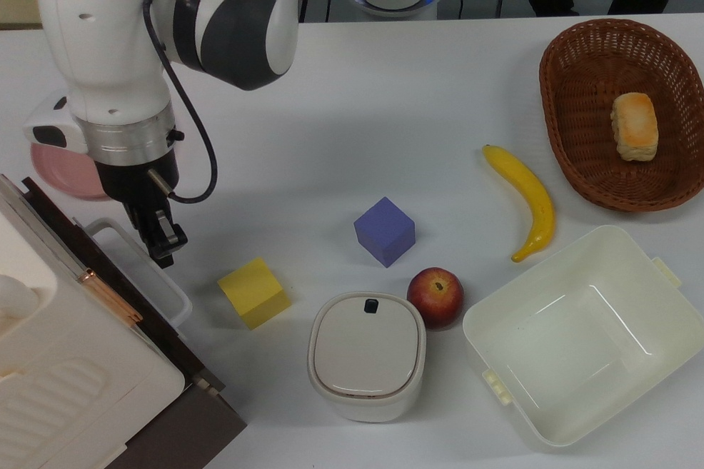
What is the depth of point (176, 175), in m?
0.656
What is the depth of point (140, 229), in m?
0.687
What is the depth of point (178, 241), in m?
0.666
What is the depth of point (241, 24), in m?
0.548
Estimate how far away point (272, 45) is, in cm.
56.7
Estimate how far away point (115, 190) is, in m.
0.624
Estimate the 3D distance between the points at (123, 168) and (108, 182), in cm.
2.6
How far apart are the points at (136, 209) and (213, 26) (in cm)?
22.2
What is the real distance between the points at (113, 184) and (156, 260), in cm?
14.2
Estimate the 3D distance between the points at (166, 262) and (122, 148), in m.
0.198
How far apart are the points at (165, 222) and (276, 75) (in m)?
0.200
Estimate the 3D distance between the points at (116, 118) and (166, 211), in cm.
12.7
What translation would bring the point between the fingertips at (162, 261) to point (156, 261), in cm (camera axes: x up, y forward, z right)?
0.0, -1.7, 0.0
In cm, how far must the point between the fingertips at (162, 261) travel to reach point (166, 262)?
1.7
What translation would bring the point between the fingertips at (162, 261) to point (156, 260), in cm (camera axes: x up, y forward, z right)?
0.2, -1.8, 0.0
